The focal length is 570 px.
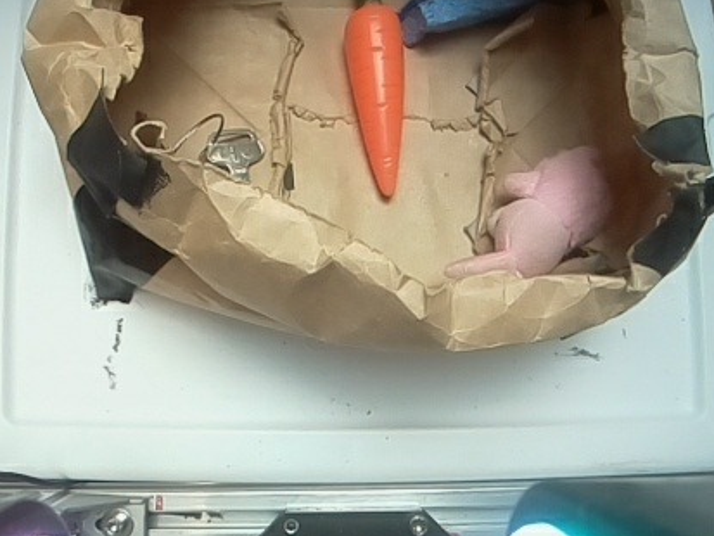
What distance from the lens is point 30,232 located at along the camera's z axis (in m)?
0.28

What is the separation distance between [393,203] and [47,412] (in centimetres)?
20.5

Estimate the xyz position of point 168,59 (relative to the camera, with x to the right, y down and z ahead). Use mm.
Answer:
(-99, -112, 302)

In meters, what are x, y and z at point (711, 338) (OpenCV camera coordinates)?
(0.185, 0.036, 0.309)

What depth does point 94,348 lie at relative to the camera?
268 millimetres

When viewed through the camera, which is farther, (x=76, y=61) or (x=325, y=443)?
(x=325, y=443)

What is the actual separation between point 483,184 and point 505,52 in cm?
7.6

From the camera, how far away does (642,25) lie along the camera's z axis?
0.22 m

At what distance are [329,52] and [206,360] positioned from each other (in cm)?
17.5

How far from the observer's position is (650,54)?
8.67 inches

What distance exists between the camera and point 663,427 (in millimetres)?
296

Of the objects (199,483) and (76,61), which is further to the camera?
(199,483)

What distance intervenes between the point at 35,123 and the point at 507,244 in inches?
9.72

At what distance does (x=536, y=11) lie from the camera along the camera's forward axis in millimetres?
321

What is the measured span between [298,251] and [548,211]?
14.7 centimetres

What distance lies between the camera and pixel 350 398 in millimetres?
279

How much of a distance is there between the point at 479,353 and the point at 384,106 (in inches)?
5.24

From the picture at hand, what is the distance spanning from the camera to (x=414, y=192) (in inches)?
12.04

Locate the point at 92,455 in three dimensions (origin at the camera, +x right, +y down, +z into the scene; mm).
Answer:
(-128, 91, 257)

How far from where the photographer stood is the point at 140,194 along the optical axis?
7.27 inches

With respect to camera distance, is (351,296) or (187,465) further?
(187,465)
